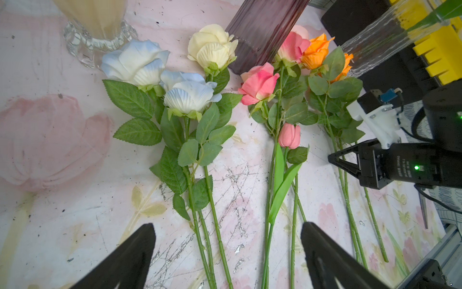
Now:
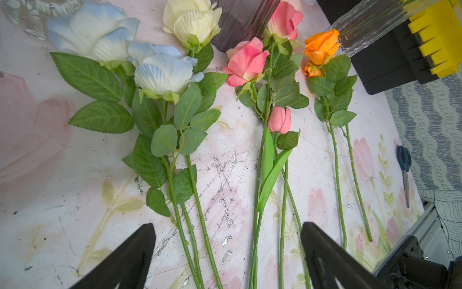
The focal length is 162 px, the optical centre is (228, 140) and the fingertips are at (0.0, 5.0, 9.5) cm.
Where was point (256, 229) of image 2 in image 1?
[267, 239]
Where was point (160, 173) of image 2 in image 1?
[181, 181]
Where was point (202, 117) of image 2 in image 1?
[218, 132]
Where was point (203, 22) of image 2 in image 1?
[222, 52]
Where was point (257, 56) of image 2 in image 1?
[268, 79]
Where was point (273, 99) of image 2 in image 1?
[283, 117]
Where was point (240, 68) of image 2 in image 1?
[253, 89]
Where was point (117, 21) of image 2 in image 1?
[153, 53]
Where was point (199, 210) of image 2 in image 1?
[214, 218]
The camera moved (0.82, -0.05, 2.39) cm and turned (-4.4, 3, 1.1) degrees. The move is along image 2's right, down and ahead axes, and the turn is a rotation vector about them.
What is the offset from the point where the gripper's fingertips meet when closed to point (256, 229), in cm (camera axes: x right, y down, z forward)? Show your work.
Match in image 1: (267, 239)
Lens distortion: small
With the camera's turn undone = (267, 239) rotated by (4.4, -3, -1.1) degrees = (258, 221)
Shift in y = 221 - 229 = -8 px, too small to triangulate
Depth by eye: about 24.0 cm
Right of the camera: about 4.2 cm
Down from the camera: about 12.2 cm
Offset = (right, down, depth) - fingertips = (4.2, 12.2, 24.0) - (0.0, 5.0, 9.5) = (4.2, 7.2, 14.5) cm
Is that point where the fingertips would close? no
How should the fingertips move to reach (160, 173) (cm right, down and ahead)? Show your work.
Match in image 1: (181, 181)
Lens distortion: small
With the camera's turn undone = (181, 181) rotated by (4.4, -3, -1.1) degrees = (173, 170)
Shift in x = 173 - 160 = 13 px
Pixels from centre = 173 - 228 = -55 px
Depth = (focal length * move right - pixels from centre * move ahead) / shift = (162 * 0.82 - (-55) * 2.39) / 13 = (132.84 - (-131.45)) / 13 = 264.29 / 13 = 20.3 cm
Right of the camera: about -8.5 cm
Down from the camera: about 3.8 cm
Offset = (right, down, depth) - fingertips = (-8.5, 3.8, 20.3) - (0.0, 5.0, 9.5) = (-8.5, -1.2, 10.8) cm
Is that point where the fingertips would close? no
